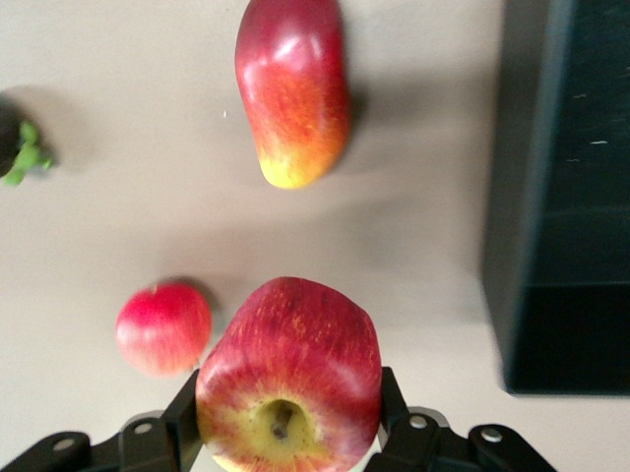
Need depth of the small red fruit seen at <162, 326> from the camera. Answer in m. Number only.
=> 0.303
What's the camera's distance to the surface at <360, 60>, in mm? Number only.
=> 238
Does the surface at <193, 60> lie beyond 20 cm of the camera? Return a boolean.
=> true
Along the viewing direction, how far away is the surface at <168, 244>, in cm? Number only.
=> 33.0
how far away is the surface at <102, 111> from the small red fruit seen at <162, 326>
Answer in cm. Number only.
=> 16.8
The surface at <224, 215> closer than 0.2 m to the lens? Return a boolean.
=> false
